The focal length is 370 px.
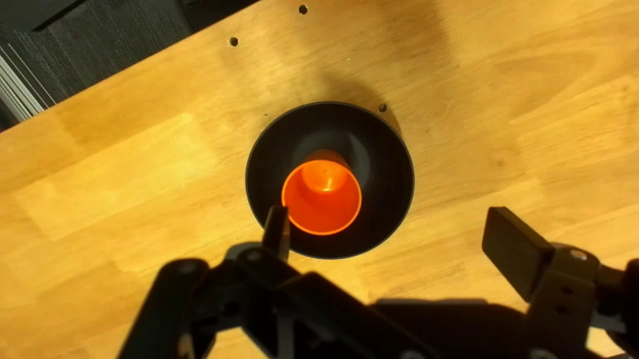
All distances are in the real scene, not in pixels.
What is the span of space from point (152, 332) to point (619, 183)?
0.516 metres

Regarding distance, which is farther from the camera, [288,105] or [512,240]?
[288,105]

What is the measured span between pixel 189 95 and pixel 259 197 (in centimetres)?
14.2

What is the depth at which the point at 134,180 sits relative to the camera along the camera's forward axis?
451 mm

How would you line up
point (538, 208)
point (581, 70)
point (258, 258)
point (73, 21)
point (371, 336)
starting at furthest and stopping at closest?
point (73, 21) > point (538, 208) > point (581, 70) > point (258, 258) > point (371, 336)

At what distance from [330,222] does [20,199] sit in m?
0.402

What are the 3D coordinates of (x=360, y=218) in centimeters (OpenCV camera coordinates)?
(4.4, 4.2, 41.5)

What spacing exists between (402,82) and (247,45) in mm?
171

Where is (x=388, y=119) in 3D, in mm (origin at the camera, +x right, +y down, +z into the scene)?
(75, -70, 411)

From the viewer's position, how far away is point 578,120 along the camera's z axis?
40.2cm

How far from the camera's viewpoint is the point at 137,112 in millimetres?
421

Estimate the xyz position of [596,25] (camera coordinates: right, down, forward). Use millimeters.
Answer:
(277, -157, 368)

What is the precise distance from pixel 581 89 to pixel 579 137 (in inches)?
2.14

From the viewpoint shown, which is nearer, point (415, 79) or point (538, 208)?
point (415, 79)

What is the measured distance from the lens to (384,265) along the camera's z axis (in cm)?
47.9

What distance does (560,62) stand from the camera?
0.382 metres

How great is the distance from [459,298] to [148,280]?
0.424 m

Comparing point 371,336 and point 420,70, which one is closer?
point 371,336

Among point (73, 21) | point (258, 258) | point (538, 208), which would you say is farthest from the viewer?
point (73, 21)

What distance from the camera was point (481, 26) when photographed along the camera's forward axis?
37.3 centimetres

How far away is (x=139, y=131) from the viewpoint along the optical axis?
42.9cm

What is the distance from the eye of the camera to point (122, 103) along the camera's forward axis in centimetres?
41.7

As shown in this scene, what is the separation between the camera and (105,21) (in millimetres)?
1103
